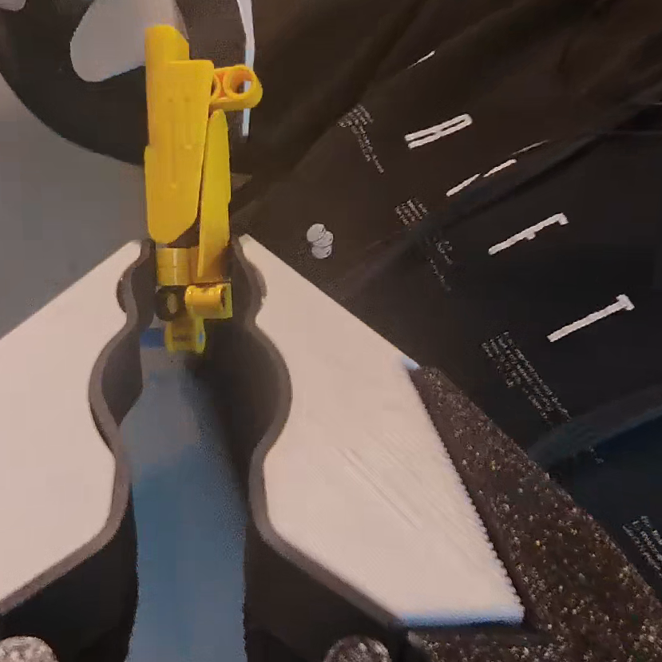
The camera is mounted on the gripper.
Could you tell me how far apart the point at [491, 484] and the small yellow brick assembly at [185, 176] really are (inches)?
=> 3.3 inches
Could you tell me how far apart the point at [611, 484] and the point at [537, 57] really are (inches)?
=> 8.6 inches
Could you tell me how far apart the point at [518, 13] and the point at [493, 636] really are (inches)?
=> 14.2 inches
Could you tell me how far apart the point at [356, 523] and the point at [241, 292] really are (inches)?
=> 2.4 inches
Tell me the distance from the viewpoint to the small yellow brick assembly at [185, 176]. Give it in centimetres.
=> 12.9 centimetres
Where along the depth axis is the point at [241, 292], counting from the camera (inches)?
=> 4.9 inches
